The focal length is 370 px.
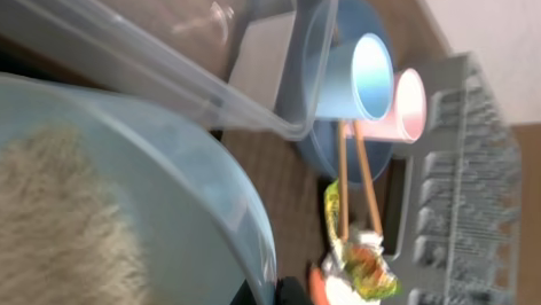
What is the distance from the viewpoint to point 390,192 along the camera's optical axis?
21.53 inches

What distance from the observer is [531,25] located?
679 mm

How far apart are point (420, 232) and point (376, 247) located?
10.6cm

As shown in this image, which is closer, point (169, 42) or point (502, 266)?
point (169, 42)

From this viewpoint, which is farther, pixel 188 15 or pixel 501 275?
pixel 501 275

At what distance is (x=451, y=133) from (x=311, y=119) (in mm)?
354

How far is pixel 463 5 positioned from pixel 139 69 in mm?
660

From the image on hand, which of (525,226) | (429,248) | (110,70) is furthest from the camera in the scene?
(525,226)

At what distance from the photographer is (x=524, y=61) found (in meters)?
0.775

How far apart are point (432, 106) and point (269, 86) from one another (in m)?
0.362

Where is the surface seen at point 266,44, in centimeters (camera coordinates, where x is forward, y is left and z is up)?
(30.2, 0.3, 8.7)

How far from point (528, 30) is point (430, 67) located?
275 mm

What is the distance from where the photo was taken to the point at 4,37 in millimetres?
196

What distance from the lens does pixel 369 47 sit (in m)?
0.341

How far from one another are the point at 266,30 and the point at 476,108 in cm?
52.2

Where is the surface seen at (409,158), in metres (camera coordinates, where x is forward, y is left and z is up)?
(0.544, -0.203, -0.009)

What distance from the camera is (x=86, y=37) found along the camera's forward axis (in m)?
0.176

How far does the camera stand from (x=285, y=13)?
300 millimetres

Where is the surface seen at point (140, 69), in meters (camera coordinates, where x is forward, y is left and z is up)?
(0.195, 0.068, 0.043)

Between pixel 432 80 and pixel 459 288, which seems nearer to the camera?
pixel 432 80

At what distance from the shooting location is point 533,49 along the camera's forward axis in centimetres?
73.6

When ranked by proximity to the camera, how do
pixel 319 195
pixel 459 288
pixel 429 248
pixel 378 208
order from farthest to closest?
pixel 459 288 > pixel 378 208 > pixel 429 248 > pixel 319 195

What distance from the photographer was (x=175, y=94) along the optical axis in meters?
0.223
